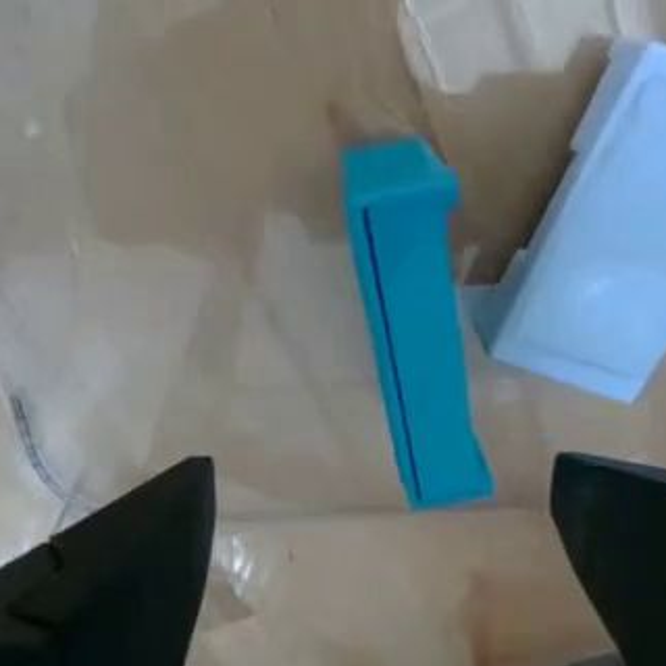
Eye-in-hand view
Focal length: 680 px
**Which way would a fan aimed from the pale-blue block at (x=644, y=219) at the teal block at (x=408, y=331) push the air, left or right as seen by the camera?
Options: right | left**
left

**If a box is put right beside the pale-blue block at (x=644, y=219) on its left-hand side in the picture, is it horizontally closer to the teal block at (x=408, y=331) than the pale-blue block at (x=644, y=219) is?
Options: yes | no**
yes

